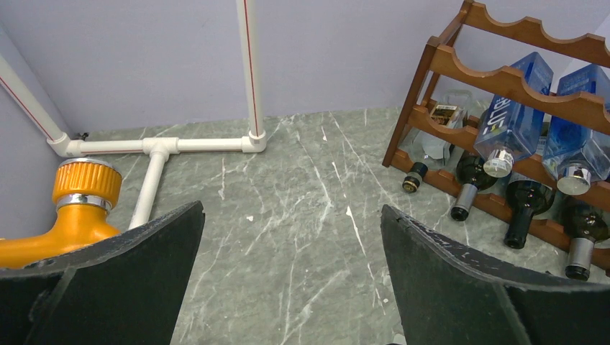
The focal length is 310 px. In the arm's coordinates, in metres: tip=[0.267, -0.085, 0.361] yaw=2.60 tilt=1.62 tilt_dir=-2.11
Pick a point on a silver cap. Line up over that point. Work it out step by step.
Silver cap: pixel (575, 180)
Going straight down, the gripper lands: below the image
Error right in the image: about 0.378 m
Error up in the image: about 0.184 m
Image right, in the arm's axes = (cos(yaw), sin(yaw)) = (cos(2.60), sin(2.60)) = (-0.857, 0.516)
Image up, in the arm's axes = (-sin(yaw), cos(yaw)) = (-0.516, -0.857)
Move = error right * image right + error up * image up = 0.378 * (-0.857, 0.516) + 0.184 * (-0.516, -0.857) = (-0.419, 0.037) m
New position = tip + move = (0.267, -0.085) + (-0.419, 0.037) = (-0.152, -0.048) m
Distance to move = sqrt((-0.419)^2 + 0.037^2) = 0.421 m
Lined up before the move (within 0.02 m)? 0.421 >= 0.02, so no
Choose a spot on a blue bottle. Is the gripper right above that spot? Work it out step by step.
Blue bottle: pixel (511, 123)
Going straight down, the gripper lands: below the image
Error right in the image: about 0.309 m
Error up in the image: about 0.262 m
Image right, in the arm's axes = (cos(yaw), sin(yaw)) = (cos(2.60), sin(2.60)) = (-0.857, 0.516)
Image up, in the arm's axes = (-sin(yaw), cos(yaw)) = (-0.516, -0.857)
Move = error right * image right + error up * image up = 0.309 * (-0.857, 0.516) + 0.262 * (-0.516, -0.857) = (-0.400, -0.065) m
New position = tip + move = (0.267, -0.085) + (-0.400, -0.065) = (-0.133, -0.150) m
Distance to move = sqrt((-0.400)^2 + (-0.065)^2) = 0.405 m
Lined up (within 0.02 m)? 0.405 >= 0.02, so no
